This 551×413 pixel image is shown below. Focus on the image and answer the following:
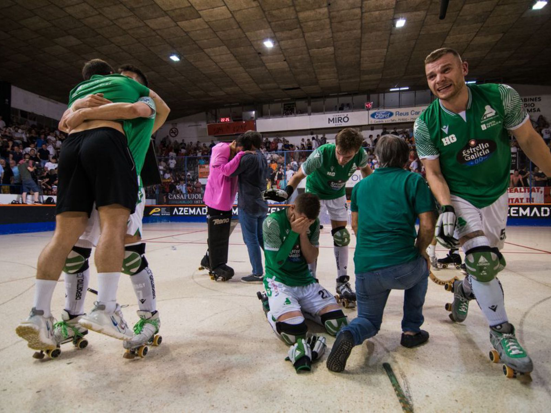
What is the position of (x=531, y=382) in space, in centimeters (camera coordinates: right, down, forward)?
(113, 78, 141)

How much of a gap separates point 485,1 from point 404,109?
9.12 m

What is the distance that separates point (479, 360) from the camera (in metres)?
1.63

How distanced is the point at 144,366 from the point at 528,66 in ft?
64.4

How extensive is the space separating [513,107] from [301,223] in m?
1.30

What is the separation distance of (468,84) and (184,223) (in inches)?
456

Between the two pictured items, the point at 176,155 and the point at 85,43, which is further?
the point at 176,155

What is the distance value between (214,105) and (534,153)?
20.7 metres

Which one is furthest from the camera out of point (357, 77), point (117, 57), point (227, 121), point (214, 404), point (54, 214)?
point (227, 121)

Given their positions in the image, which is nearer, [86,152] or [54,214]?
[86,152]

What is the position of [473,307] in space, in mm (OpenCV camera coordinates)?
(1565, 801, 2531)

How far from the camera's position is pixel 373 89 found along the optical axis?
18.5 m

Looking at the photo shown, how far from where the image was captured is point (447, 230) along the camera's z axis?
1.53 metres

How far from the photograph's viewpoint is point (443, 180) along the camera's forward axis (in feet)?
5.81

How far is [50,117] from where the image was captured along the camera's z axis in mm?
18080

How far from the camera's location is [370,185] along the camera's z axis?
182 centimetres

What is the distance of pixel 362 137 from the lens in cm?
276

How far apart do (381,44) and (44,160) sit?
46.1 feet

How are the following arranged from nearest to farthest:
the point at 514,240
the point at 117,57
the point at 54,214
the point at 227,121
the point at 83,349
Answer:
the point at 83,349 → the point at 514,240 → the point at 54,214 → the point at 117,57 → the point at 227,121

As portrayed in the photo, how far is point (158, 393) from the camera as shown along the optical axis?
136 centimetres

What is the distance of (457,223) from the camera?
1.71 metres

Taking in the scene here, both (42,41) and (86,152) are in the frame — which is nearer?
(86,152)

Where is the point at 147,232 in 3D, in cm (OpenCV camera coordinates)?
(-352, 72, 882)
